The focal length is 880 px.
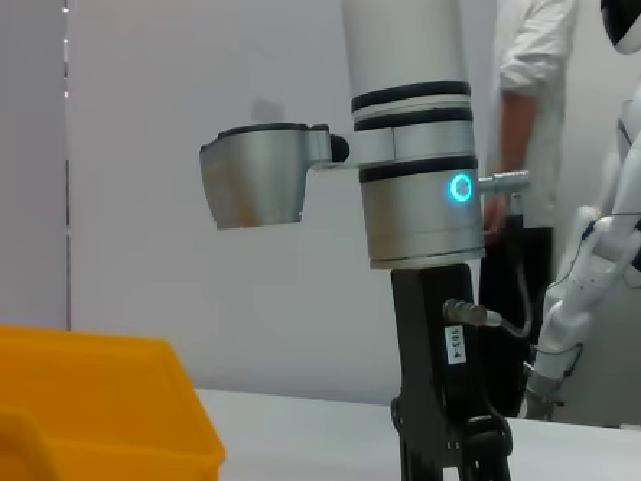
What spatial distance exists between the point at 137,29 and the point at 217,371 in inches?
13.26

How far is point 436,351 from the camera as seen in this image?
410 mm

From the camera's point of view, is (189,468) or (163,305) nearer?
(189,468)

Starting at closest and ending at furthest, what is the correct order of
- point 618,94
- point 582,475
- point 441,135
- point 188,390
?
point 441,135 < point 188,390 < point 582,475 < point 618,94

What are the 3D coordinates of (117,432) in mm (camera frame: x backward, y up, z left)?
(-482, -106, 112)

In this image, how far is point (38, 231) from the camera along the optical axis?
82.7 centimetres

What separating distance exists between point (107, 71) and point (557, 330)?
1312 millimetres

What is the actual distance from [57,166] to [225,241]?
177 mm

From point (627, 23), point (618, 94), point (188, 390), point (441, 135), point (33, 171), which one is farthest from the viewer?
point (618, 94)

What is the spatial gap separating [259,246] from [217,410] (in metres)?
0.166

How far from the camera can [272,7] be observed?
0.825m

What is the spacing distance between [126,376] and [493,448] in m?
0.203

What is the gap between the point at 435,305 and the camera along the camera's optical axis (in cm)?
41.2

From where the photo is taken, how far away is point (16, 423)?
34.8 cm

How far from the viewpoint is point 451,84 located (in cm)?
41.2

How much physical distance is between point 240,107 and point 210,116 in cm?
3.1

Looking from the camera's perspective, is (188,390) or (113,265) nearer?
(188,390)

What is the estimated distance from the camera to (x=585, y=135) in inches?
96.83

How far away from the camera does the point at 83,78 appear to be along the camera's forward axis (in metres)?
0.860

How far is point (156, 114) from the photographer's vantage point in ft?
2.794

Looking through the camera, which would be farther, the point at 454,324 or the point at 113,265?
the point at 113,265

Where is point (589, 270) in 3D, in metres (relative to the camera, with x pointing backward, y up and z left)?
(-1.837, -0.064, -0.561)

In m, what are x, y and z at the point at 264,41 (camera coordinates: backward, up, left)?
(-0.828, 0.185, 0.052)
